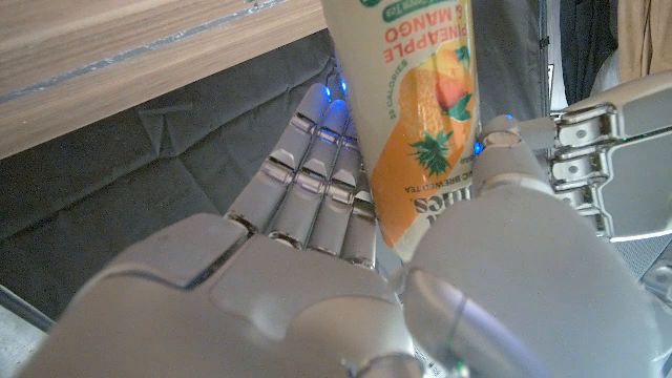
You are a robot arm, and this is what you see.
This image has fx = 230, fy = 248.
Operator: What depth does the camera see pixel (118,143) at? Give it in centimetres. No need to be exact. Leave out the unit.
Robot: 45
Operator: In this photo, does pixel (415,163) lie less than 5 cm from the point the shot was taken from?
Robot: no
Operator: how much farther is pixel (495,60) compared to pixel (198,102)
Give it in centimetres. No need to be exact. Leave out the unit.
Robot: 30
